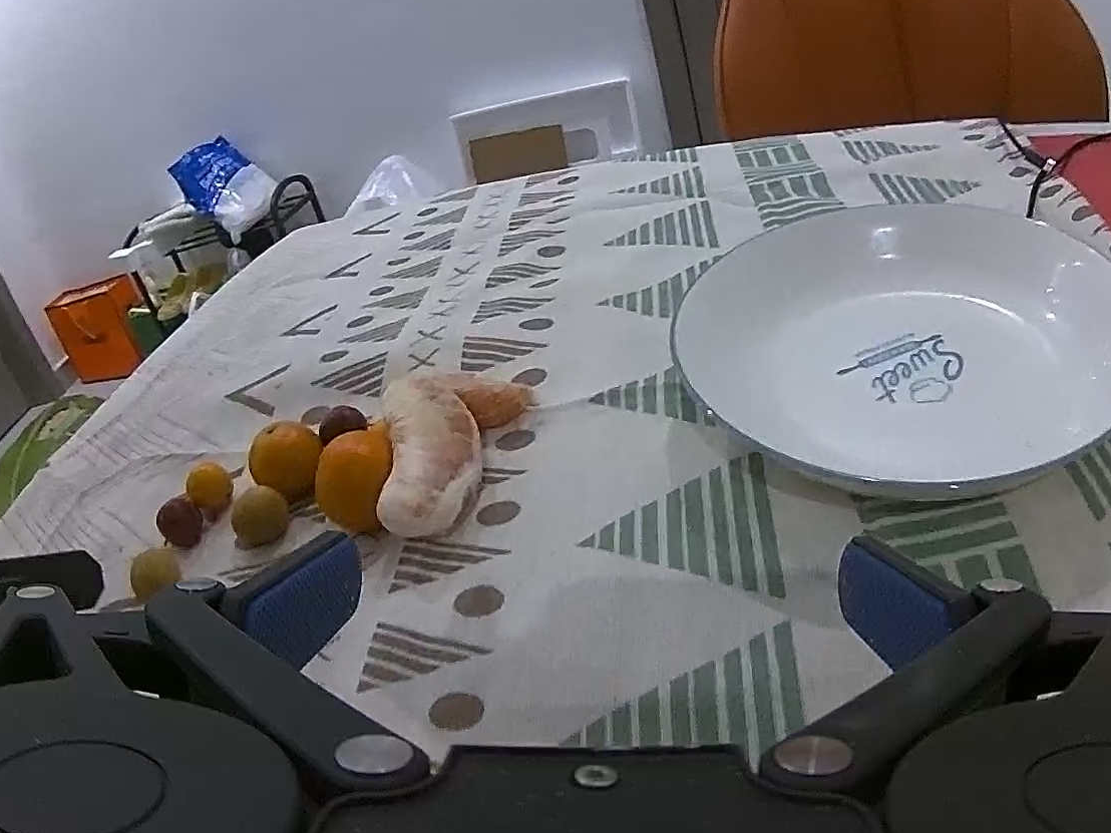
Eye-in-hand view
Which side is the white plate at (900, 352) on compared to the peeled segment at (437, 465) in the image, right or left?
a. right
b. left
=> a
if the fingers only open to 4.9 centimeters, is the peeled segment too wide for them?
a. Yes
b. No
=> b
